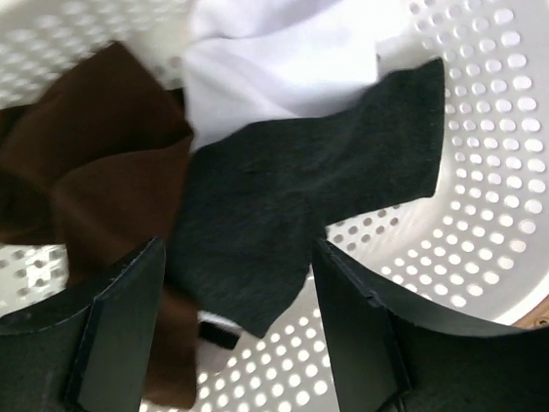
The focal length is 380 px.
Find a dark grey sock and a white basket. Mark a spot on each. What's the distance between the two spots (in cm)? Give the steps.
Dark grey sock: at (266, 188), depth ≈ 21.3 cm
White basket: at (472, 248), depth ≈ 23.5 cm
Gap across the image ≈ 13.5 cm
Depth gap = 23.5 - 21.3 = 2.2 cm
Straight-line distance = √(gap across the image² + depth gap²) = √(13.5² + 2.2²) = 13.7 cm
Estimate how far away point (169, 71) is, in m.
0.213
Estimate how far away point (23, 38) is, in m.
0.150
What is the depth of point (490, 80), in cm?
20.6
